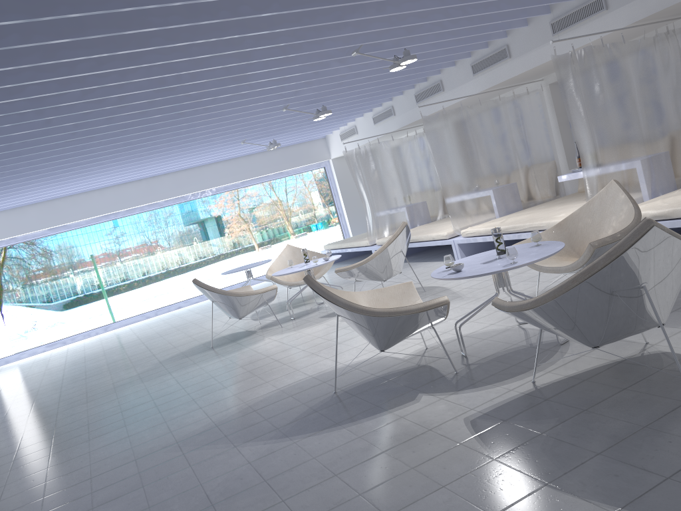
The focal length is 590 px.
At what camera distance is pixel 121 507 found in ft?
9.34

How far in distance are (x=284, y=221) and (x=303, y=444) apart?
35.3 ft

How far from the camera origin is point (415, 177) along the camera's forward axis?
965 cm

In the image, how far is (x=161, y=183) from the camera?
10748 millimetres

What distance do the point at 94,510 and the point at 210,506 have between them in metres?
0.72

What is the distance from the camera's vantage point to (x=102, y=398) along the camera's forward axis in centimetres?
531

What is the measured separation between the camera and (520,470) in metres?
2.19

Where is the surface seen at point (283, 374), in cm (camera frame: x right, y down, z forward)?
(-43, 89, 443)

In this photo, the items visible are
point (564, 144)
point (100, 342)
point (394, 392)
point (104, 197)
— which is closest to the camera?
point (394, 392)

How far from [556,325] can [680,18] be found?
4.77 meters

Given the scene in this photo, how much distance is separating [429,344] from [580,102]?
2.67 metres

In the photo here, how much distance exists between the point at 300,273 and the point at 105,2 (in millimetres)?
4979

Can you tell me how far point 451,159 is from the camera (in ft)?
24.0

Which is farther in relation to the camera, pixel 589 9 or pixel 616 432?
pixel 589 9

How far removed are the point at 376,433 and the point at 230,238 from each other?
1055 cm

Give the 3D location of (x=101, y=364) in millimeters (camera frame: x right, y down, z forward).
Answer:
(-2906, 1322, 7169)

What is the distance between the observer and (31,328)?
449 inches

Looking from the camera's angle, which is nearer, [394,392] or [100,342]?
[394,392]

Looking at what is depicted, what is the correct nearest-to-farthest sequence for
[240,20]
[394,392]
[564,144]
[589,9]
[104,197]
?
[394,392] → [240,20] → [589,9] → [564,144] → [104,197]

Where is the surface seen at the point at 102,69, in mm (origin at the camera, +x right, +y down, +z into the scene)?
(-1674, -1305, 4140)

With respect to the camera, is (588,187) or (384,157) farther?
(384,157)

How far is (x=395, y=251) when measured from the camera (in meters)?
6.04

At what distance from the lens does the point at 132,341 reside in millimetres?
8358
